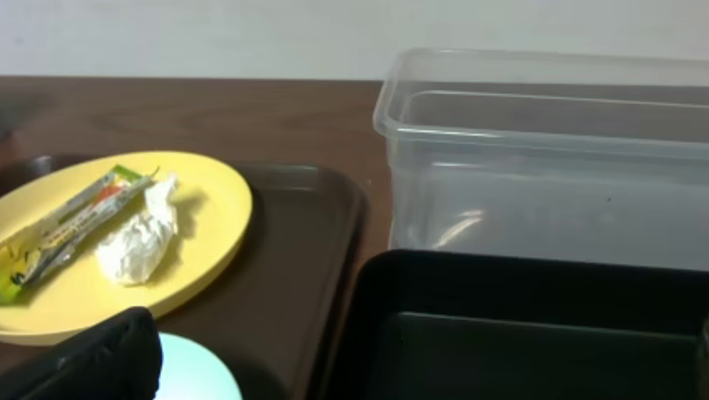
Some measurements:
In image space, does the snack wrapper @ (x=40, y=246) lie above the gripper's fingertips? yes
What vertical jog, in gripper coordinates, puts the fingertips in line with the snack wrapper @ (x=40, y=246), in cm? down: 11.8 centimetres
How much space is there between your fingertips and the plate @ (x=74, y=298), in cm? 30.5 centimetres
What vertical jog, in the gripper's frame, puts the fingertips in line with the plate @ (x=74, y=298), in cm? down: 13.5 centimetres
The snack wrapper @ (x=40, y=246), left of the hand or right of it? left
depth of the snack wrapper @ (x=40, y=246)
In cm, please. 33.6 centimetres
